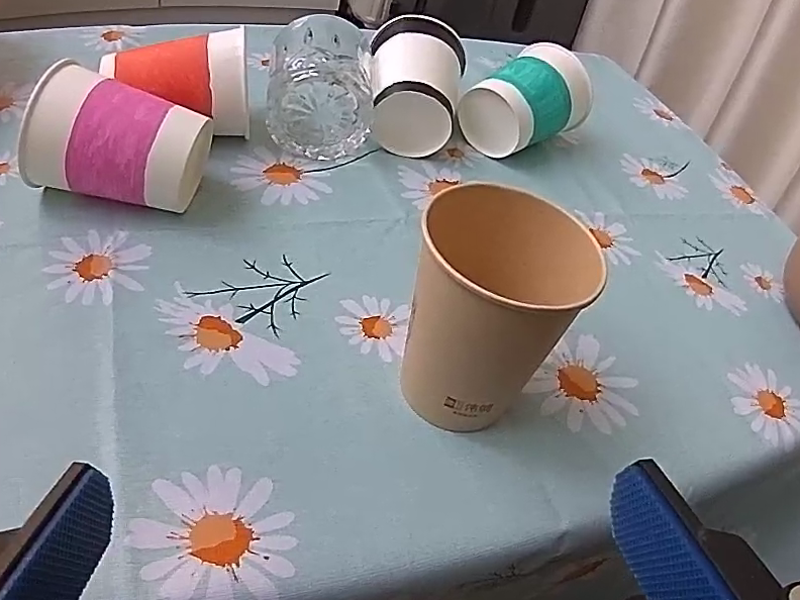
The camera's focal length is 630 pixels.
[request] Can you tell me whether the beige cup near column 511, row 270 or the orange cup near column 197, row 74 is closer to the camera? Use a full sentence.
[reply] Between the orange cup near column 197, row 74 and the beige cup near column 511, row 270, the nearer to the camera turns out to be the beige cup.
[request] Next: overall length of the beige cup near column 511, row 270. Use a full sentence.
[reply] Lengthwise, the beige cup near column 511, row 270 comes in at around 3.9 inches.
